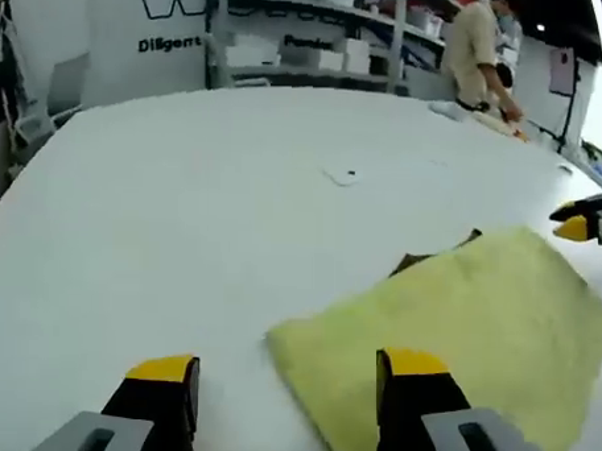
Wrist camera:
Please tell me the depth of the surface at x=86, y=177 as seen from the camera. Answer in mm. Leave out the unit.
274
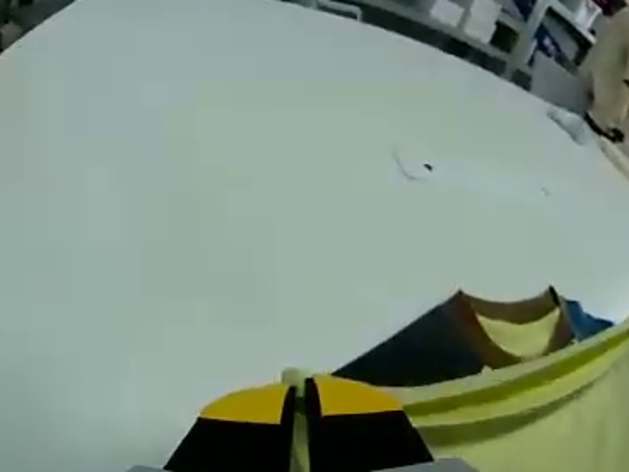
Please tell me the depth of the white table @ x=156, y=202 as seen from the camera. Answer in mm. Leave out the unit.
204
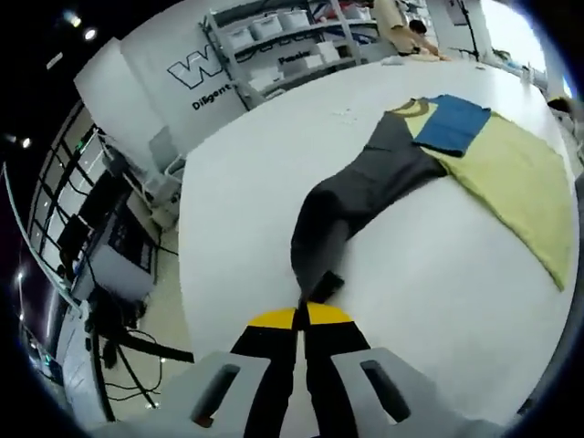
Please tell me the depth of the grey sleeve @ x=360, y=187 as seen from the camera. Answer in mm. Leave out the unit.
225
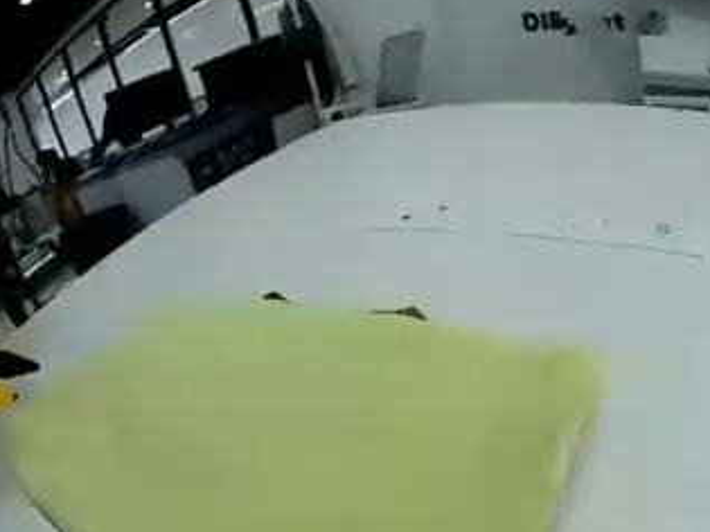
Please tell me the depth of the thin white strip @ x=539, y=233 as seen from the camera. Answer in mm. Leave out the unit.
358
